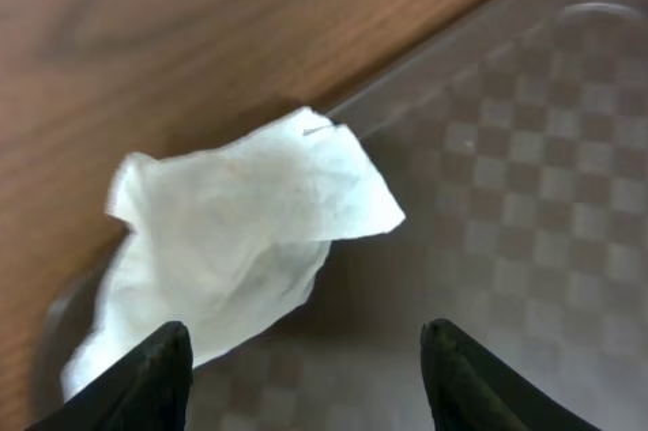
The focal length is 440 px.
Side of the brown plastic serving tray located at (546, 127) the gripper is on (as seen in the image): left
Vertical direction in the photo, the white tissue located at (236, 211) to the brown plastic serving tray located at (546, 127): up.
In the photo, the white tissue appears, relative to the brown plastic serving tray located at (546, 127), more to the left.
